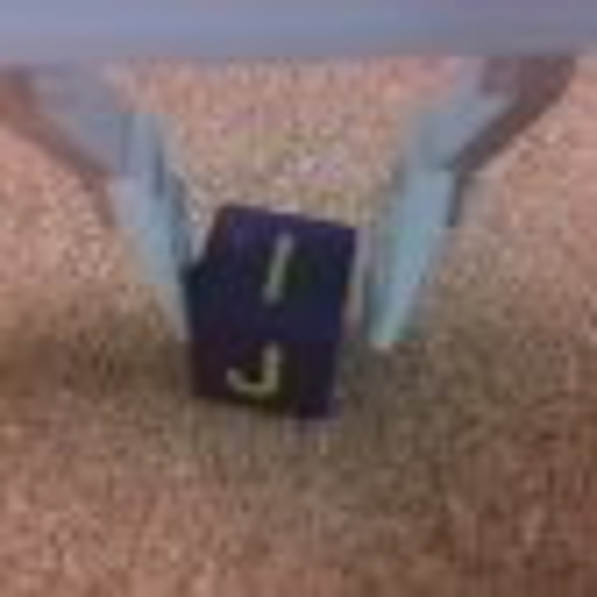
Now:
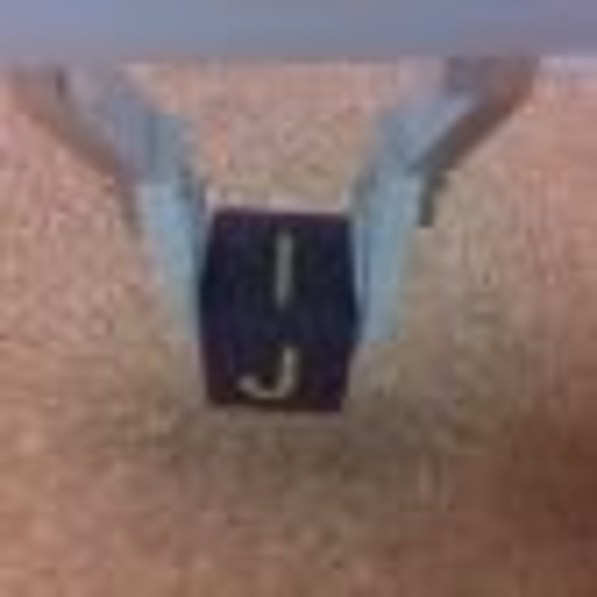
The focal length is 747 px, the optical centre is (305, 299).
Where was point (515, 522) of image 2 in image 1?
out of view
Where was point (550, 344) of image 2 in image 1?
out of view
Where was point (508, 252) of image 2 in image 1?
out of view
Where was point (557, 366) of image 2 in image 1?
out of view
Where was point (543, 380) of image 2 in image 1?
out of view
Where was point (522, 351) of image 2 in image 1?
out of view
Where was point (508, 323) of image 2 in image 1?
out of view
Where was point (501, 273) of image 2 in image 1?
out of view
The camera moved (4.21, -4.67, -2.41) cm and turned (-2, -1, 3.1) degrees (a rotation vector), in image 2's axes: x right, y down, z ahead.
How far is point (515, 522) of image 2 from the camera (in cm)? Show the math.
In image 1: out of view, so can't triangulate
Estimated depth ≈ 21.8 cm
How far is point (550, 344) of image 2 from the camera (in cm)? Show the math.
In image 1: out of view, so can't triangulate
Estimated depth ≈ 25.5 cm
